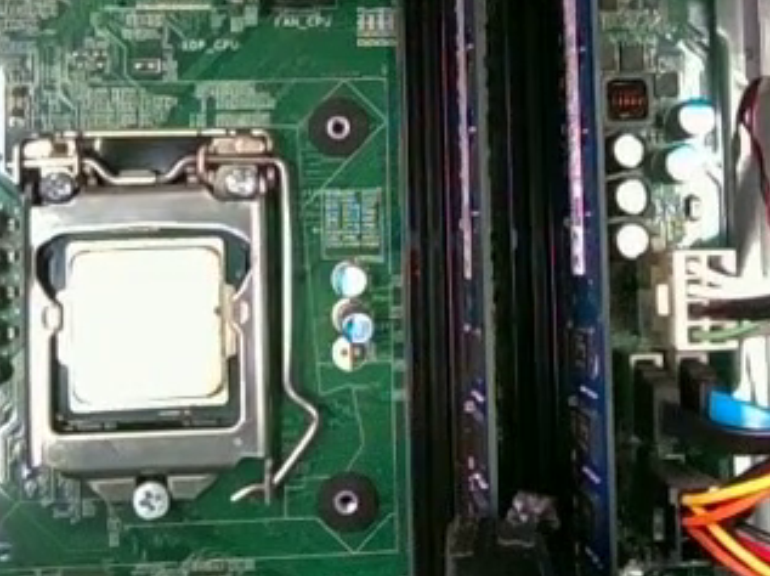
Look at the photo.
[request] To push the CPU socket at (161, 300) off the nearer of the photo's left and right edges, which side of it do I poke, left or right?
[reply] Right.
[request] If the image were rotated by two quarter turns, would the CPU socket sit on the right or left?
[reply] Right.
